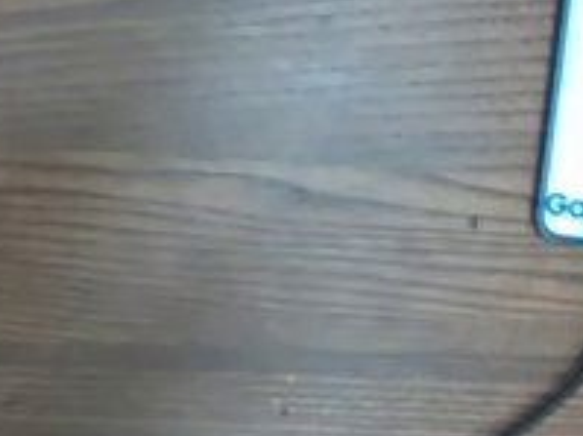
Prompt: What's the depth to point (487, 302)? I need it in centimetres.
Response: around 39.2 cm

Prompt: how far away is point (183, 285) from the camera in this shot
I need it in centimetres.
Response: around 37.6 cm

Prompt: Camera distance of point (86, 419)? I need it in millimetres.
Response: around 374 mm

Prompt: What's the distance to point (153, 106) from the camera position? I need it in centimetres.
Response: around 37.0 cm

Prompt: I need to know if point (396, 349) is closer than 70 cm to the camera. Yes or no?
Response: yes

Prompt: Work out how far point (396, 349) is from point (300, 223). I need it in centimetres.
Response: around 6.4 cm

